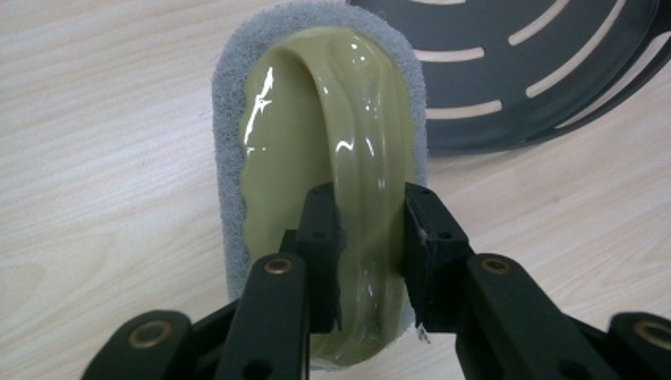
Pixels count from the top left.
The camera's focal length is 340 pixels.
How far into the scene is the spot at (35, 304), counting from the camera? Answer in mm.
~202 millimetres

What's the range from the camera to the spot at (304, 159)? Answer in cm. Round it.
~10 centimetres

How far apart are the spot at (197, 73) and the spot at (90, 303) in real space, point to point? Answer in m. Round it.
~0.15 metres

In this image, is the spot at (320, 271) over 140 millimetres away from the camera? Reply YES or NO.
NO

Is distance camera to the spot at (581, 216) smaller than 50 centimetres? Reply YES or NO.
YES

